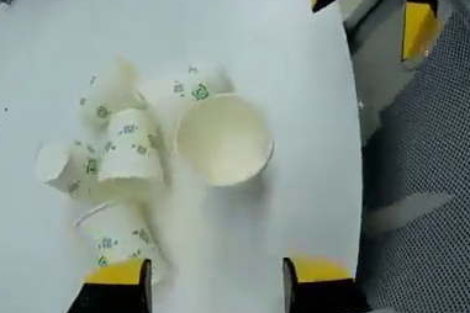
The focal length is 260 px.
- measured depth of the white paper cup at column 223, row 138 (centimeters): 20.4
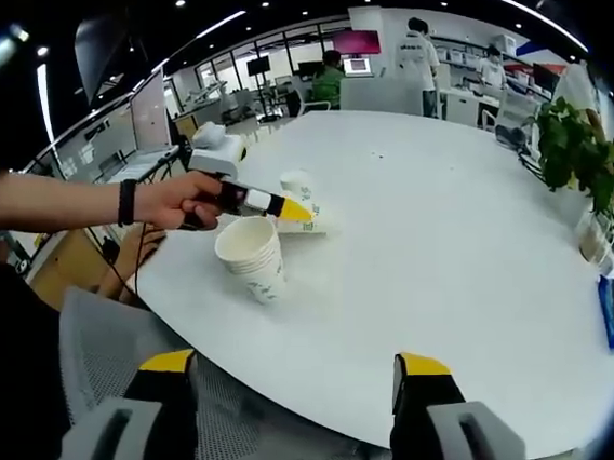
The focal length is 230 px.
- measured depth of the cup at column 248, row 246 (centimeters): 28.7
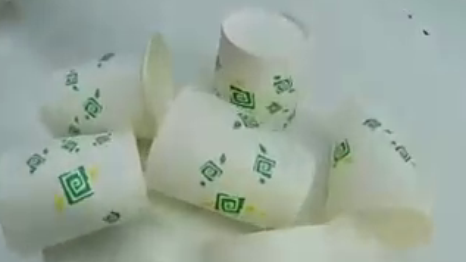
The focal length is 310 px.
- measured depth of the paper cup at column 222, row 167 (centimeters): 15.9
